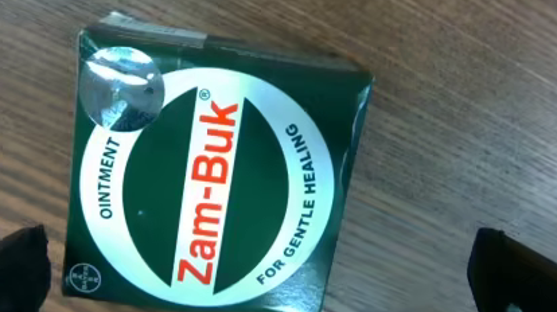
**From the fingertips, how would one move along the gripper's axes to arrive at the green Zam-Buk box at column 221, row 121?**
Left 0.8 centimetres, up 2.7 centimetres, forward 0.9 centimetres

